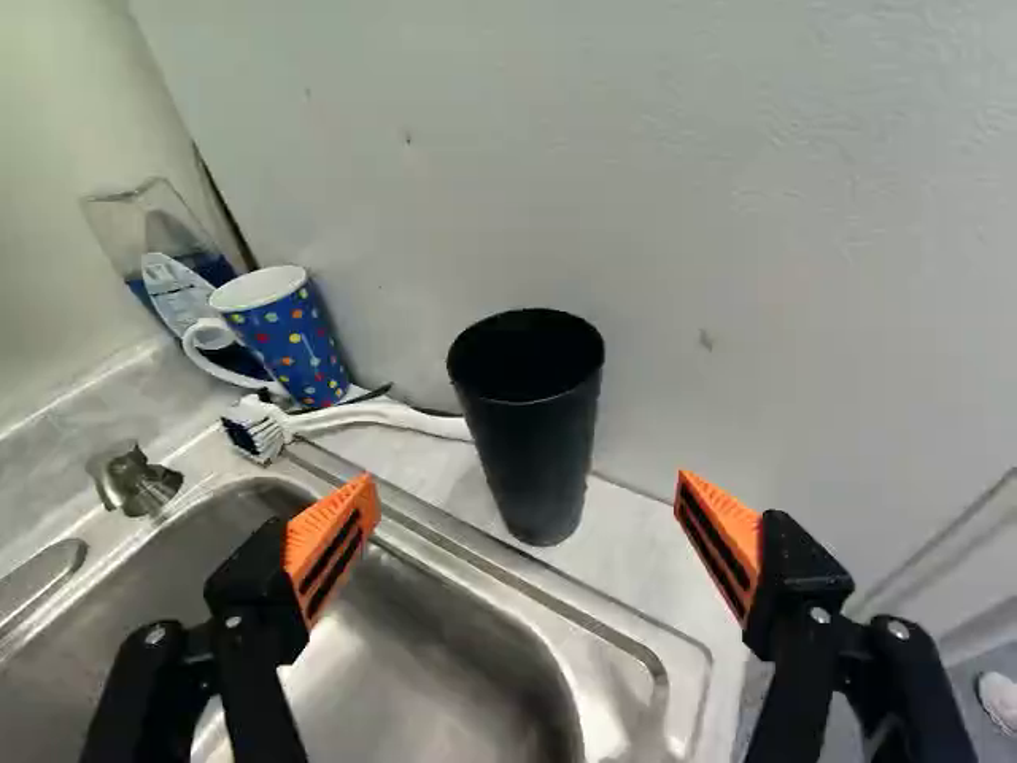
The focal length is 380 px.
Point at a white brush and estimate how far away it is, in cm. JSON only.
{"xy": [359, 418], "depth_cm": 39.7}
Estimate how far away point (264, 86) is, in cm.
26.3
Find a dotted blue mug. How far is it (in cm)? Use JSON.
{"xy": [286, 337], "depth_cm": 36.4}
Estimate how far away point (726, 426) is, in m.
0.241
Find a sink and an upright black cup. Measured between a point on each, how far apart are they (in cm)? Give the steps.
Sink: at (452, 636), depth ≈ 28.1 cm
Upright black cup: at (533, 422), depth ≈ 19.0 cm
Difference in the image plane ≈ 17.5 cm
Depth difference = 28.1 − 19.0 = 9.1 cm
Distance = √(difference in the image plane² + depth difference²) = √(17.5² + 9.1²) = 19.7 cm
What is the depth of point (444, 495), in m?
0.337
